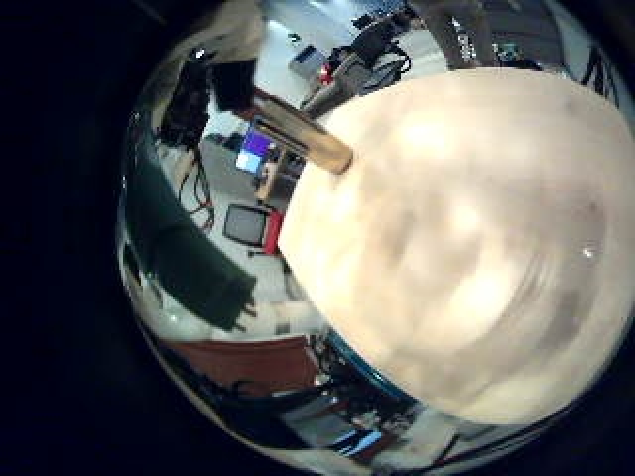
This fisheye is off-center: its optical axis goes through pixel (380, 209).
- Depth reading at the surface at 286,203? A rough figure will do.
- 231 cm
- between the surface at 479,266 and the surface at 300,328 which is further from camera
- the surface at 300,328
- Find the distance between the surface at 469,254 and the camera. A rough figure will do.
- 17 cm
- From the camera, how far is the surface at 427,244? A rough figure will do.
- 21 cm
- Depth reading at the surface at 451,248? A rough figure will do.
- 19 cm
- What's the spatial distance between the surface at 300,328 and the surface at 479,266? A rough figure will do.
- 52 cm
- Need depth of the surface at 284,155 from the camera. A rough figure will do.
- 114 cm
